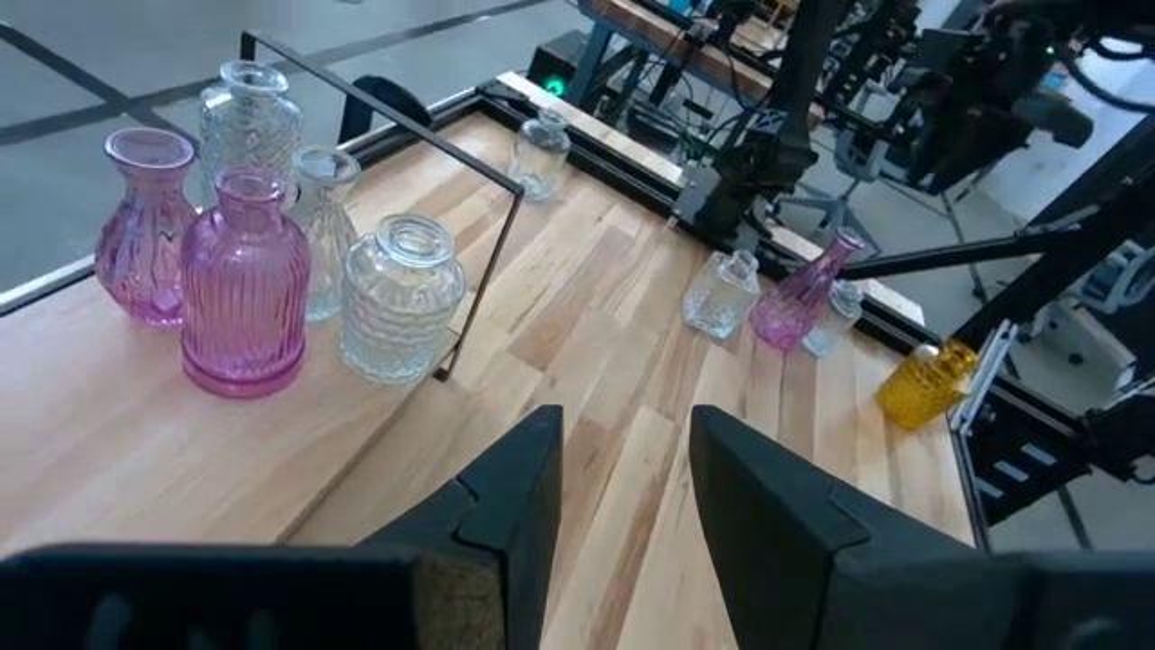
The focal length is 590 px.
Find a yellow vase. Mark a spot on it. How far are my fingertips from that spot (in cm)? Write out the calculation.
Where the fingertips would meet: at (634, 432), depth ~ 11.0 cm
Yellow vase: at (924, 389), depth ~ 64.7 cm
Forward = object depth - fingertip depth = 64.7 - 11.0 = 53.7 cm
Right of the fingertips ~ 37.4 cm
Down from the fingertips ~ 4.6 cm
Total distance = sqrt(forward**2 + right**2 + down**2) = sqrt(53.7**2 + 37.4**2 + 4.6**2) = 65.6 cm
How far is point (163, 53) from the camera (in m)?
2.111
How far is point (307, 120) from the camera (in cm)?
218.1
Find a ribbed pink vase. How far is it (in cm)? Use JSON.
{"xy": [246, 255], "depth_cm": 28.6}
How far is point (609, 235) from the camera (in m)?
0.713
